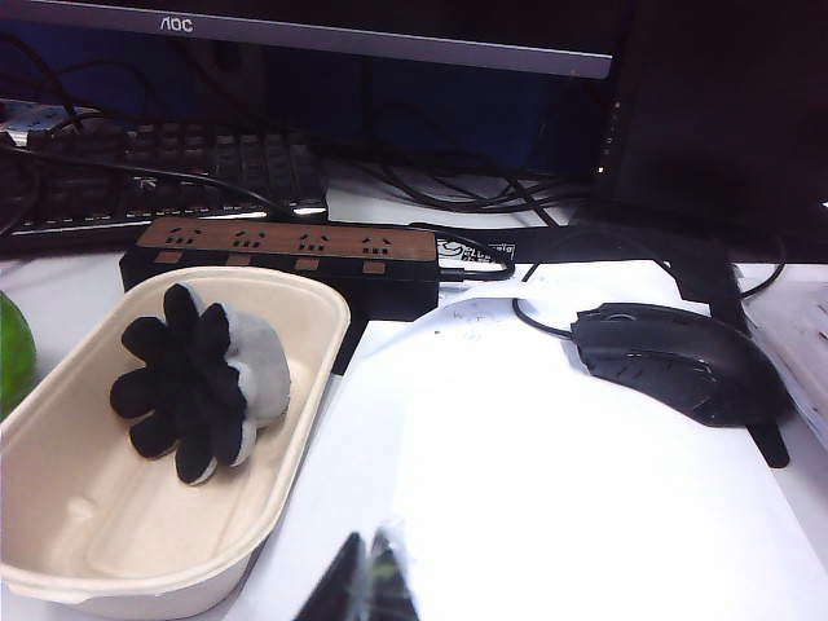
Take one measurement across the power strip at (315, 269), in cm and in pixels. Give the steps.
Actual size ≈ 19.3 cm
Edges: (122, 259), (437, 276)
Size in pixels = √((437 - 122)² + (276 - 259)²) = 315 px
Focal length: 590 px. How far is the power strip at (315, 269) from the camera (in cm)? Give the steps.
Depth = focal length × actual size / size in pixels = 590 × 19.3 / 315 = 36.1 cm
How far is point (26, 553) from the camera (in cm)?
21.7
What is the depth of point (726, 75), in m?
0.398
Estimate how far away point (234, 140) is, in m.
0.480
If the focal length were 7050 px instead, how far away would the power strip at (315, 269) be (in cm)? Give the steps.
Depth = focal length × actual size / size in pixels = 7050 × 19.3 / 315 = 432.0 cm
